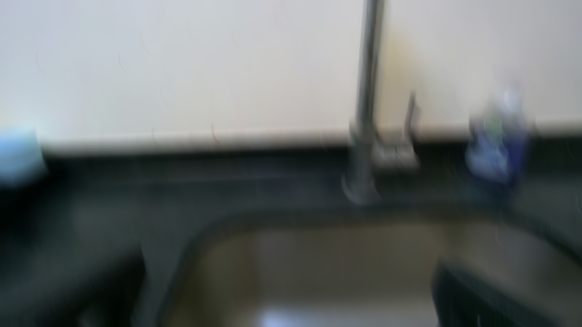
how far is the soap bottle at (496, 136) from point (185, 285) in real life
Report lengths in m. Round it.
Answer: It comes to 0.42 meters.
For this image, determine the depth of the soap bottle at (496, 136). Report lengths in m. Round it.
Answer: Estimated at 0.40 meters.
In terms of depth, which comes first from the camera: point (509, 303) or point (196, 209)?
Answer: Point (509, 303) is closest.
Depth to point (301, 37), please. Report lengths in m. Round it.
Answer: 0.42 meters or so.
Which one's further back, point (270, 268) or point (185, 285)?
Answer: It would be point (270, 268).
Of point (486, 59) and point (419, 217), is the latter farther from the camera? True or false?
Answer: false
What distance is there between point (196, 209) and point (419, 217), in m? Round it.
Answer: About 0.29 meters.
